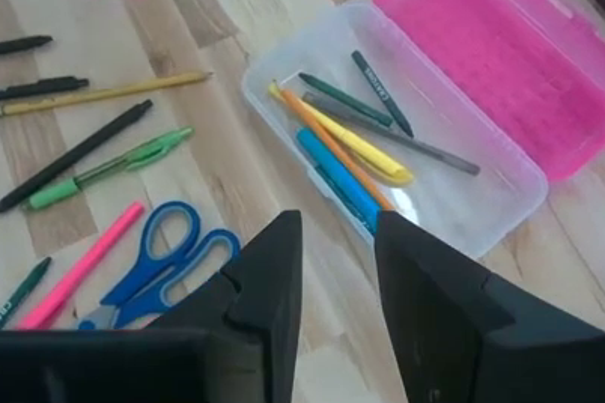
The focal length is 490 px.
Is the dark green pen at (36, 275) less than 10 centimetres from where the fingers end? No
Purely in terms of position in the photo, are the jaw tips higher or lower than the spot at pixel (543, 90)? Lower
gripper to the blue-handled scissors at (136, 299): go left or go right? Left
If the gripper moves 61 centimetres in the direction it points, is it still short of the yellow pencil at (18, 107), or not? No
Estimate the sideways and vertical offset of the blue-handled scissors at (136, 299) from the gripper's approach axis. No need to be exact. 12 centimetres left, 16 centimetres down
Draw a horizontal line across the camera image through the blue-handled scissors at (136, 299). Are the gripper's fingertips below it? No
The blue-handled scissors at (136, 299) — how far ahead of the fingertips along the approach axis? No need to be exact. ~18 centimetres
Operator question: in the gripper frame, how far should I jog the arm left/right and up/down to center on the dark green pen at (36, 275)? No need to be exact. 19 centimetres left, 15 centimetres down
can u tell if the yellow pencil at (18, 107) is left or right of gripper Left
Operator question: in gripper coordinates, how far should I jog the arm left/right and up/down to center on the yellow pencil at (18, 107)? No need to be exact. 24 centimetres left, 5 centimetres down
